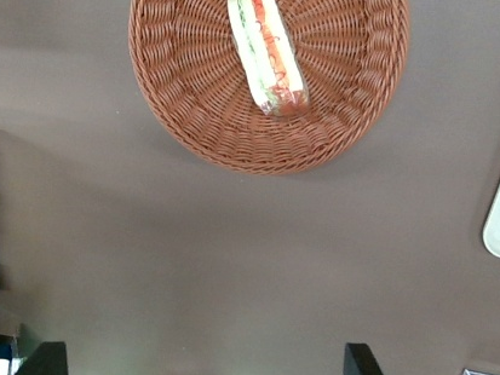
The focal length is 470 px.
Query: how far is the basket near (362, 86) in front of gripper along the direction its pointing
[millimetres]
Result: 383
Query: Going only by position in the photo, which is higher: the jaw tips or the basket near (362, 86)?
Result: the basket near (362, 86)
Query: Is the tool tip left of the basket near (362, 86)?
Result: yes
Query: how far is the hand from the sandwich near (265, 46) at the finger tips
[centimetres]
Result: 35.2
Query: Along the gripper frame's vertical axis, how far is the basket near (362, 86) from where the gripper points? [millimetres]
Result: up: 117
